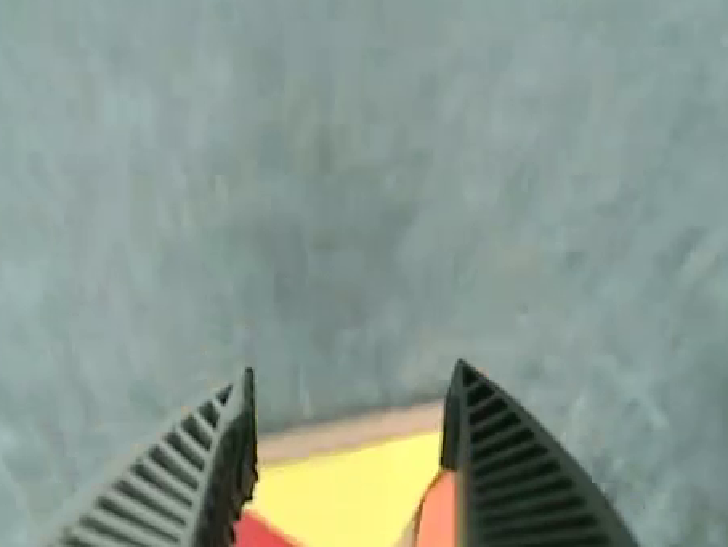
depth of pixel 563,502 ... 93 millimetres
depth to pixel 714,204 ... 312 millimetres
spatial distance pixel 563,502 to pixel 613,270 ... 222 millimetres
